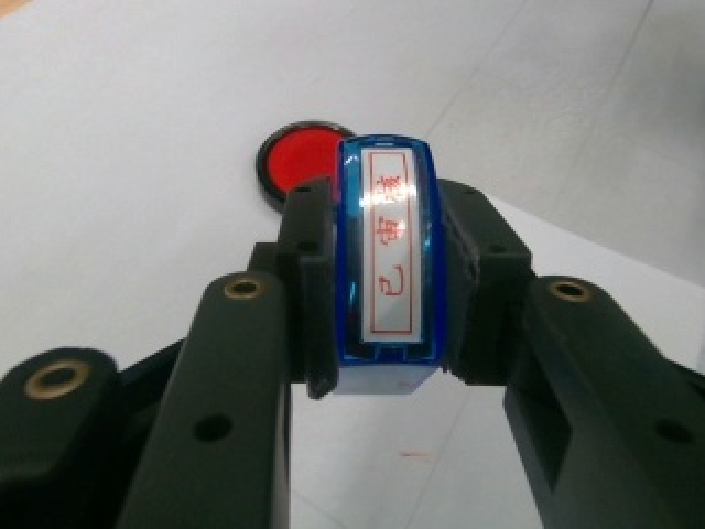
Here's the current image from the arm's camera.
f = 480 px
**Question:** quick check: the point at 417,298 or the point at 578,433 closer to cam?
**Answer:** The point at 578,433 is closer to the camera.

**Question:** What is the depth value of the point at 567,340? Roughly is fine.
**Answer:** 3 in.

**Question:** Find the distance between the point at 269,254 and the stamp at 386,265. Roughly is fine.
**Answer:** They're about 1 in apart.

